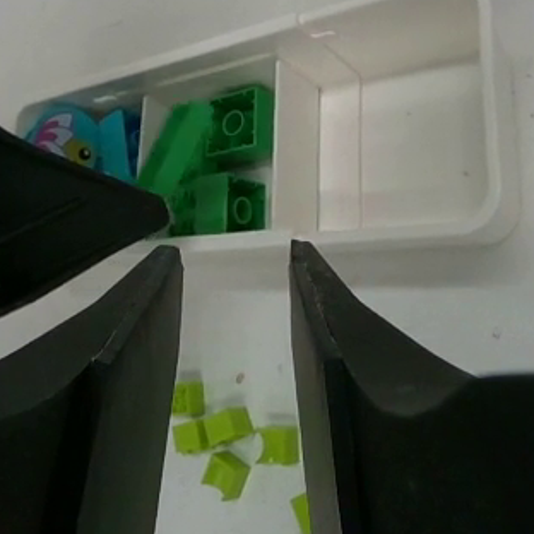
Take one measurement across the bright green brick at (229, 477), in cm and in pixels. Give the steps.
Physical size ≈ 1.9 cm
Edge pixels: (207, 467), (244, 485)
Size in pixels = √((244 − 207)² + (485 − 467)²) = 41 px
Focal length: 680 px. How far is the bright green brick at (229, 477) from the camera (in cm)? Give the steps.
Depth = focal length × physical size / size in pixels = 680 × 1.9 / 41 = 31.5 cm
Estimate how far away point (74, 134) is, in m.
0.377
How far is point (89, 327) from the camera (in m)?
0.097
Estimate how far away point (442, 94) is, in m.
0.303
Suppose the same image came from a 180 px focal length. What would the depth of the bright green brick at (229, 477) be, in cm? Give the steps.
Depth = focal length × physical size / size in pixels = 180 × 1.9 / 41 = 8.3 cm
